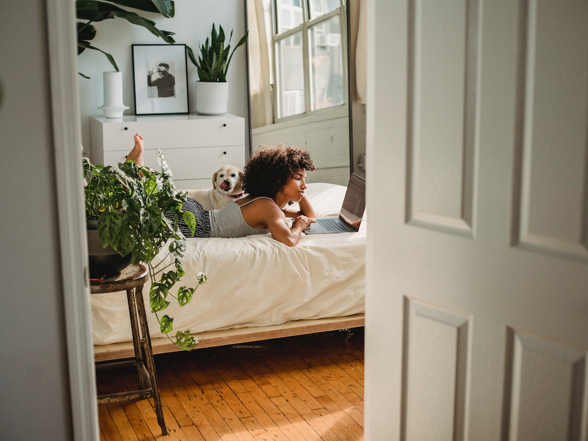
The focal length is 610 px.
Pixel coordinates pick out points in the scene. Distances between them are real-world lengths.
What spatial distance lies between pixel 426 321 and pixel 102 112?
3658 mm

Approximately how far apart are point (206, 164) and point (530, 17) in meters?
3.33

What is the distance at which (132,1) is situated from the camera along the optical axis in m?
4.39

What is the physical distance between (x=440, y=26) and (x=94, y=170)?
1226 mm

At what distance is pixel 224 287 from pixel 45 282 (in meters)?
1.33

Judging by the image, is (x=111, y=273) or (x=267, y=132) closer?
(x=111, y=273)

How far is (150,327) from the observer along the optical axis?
8.62 ft

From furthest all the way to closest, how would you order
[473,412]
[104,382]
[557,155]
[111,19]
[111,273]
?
[111,19]
[104,382]
[111,273]
[473,412]
[557,155]

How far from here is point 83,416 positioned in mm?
1439

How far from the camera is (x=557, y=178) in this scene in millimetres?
1260

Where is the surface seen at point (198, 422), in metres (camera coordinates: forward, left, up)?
(2.42, 0.38, -0.81)

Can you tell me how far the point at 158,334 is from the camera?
2.65m

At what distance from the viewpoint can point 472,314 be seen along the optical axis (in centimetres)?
146

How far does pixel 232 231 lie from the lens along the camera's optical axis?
2.99 metres

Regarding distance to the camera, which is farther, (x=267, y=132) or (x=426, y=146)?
(x=267, y=132)

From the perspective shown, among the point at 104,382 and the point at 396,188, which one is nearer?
the point at 396,188

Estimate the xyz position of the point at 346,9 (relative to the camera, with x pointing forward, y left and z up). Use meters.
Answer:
(4.18, -0.36, 1.46)

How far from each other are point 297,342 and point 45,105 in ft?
7.10

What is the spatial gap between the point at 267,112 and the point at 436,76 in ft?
11.3

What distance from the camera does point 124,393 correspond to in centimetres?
236

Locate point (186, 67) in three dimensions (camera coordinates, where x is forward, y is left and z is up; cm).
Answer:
(471, 84, 119)

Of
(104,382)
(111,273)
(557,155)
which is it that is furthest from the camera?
(104,382)

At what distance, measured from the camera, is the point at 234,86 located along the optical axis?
4.93 m
